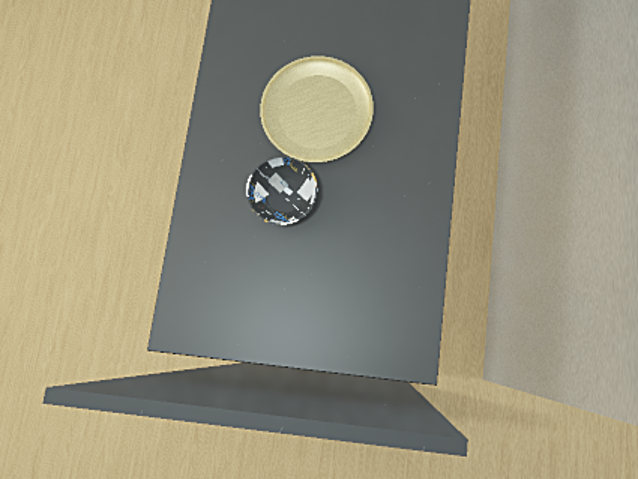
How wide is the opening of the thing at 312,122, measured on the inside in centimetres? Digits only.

19.9

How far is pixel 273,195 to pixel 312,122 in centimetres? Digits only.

15.6

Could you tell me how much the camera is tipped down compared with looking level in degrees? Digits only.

78

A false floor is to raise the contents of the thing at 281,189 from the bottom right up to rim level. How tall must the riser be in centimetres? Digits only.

3.5

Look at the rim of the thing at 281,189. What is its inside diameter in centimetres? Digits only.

11.8

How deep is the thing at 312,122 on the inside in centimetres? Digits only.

1.4

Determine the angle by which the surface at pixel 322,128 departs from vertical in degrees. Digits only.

90

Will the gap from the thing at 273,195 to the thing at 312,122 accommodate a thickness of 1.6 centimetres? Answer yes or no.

no

